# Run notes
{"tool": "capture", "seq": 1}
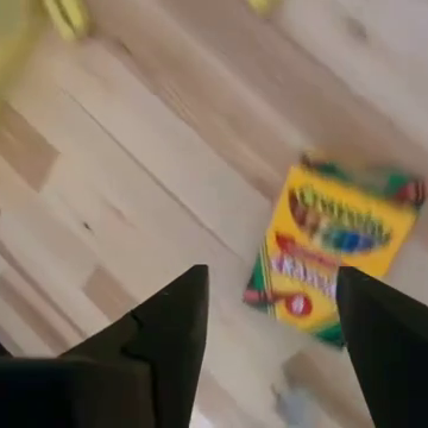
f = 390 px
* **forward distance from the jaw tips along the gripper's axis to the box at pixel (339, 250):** 0.103 metres
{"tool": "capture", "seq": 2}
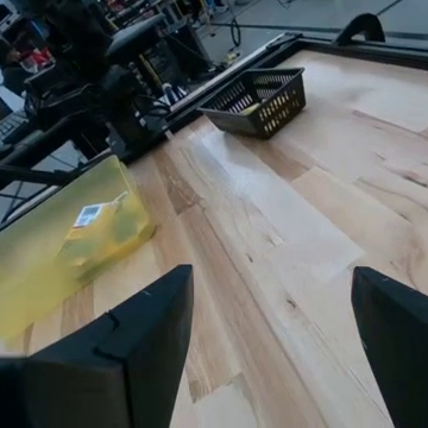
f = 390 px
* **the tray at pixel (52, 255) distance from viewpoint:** 0.458 metres
